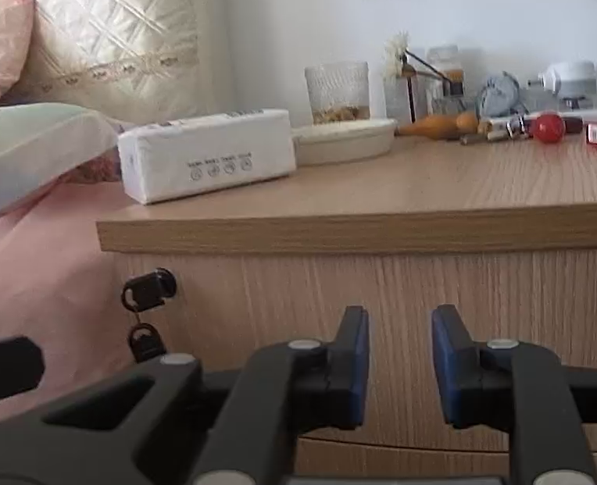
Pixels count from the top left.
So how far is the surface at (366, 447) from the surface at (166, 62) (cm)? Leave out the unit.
54.6

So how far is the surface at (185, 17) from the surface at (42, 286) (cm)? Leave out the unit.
42.1

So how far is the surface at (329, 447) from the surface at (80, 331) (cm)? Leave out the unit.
24.0

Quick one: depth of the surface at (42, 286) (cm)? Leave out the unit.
46.7

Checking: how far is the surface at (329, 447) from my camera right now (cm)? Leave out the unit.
39.9

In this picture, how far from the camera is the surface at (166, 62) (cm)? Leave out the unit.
72.0

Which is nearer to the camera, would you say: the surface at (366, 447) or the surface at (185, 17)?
surface at (366, 447)

